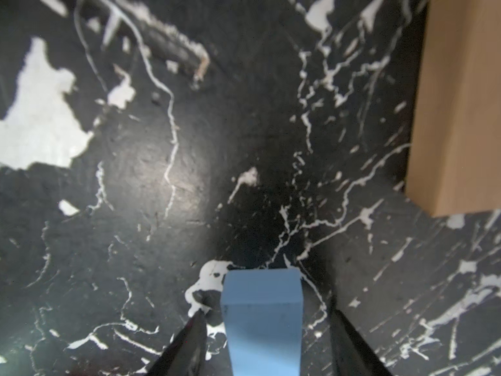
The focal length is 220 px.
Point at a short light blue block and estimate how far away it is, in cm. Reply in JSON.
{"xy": [262, 294], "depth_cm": 7.6}
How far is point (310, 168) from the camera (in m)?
0.07
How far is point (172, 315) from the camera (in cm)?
9.8
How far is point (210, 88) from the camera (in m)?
0.06
